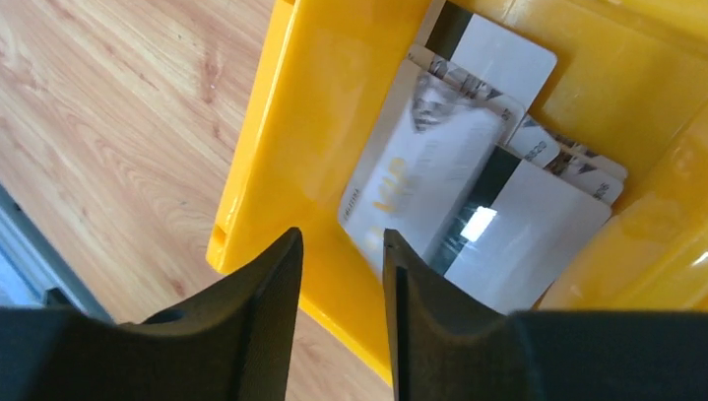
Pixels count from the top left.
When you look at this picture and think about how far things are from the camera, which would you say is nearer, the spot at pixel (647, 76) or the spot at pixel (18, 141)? spot at pixel (647, 76)
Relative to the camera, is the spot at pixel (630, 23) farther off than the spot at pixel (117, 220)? No
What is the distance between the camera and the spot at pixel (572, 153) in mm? 146
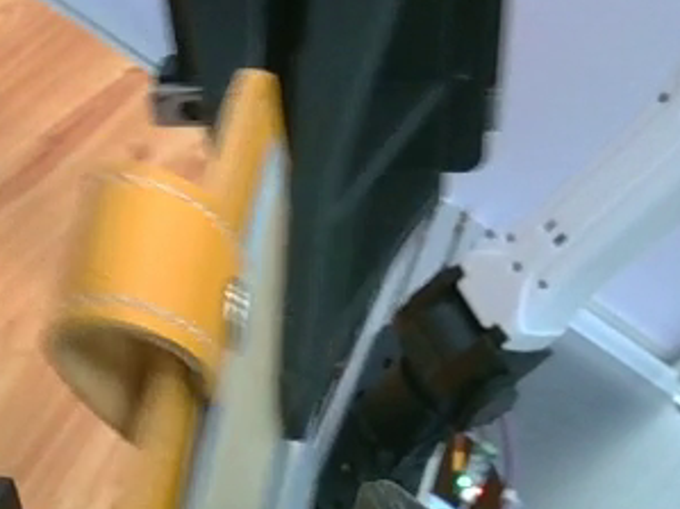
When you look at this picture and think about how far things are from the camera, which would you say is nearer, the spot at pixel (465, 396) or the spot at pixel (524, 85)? spot at pixel (465, 396)
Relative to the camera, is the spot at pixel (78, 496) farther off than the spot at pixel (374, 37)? Yes
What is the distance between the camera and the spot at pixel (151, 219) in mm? 121
